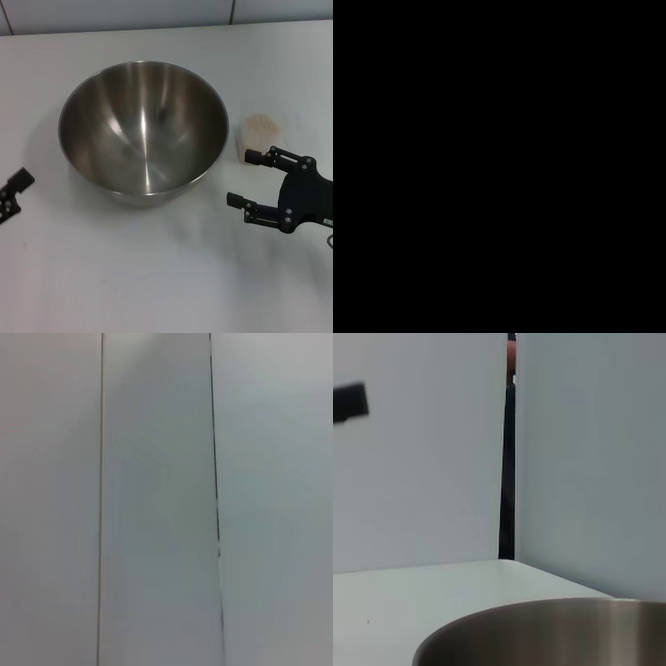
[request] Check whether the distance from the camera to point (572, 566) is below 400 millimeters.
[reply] no
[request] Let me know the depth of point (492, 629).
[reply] approximately 396 millimeters
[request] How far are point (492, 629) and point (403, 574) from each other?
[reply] approximately 506 millimeters
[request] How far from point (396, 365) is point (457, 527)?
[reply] approximately 234 millimeters
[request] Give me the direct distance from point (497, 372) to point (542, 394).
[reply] approximately 69 millimeters
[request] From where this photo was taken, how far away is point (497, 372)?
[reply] approximately 952 millimeters
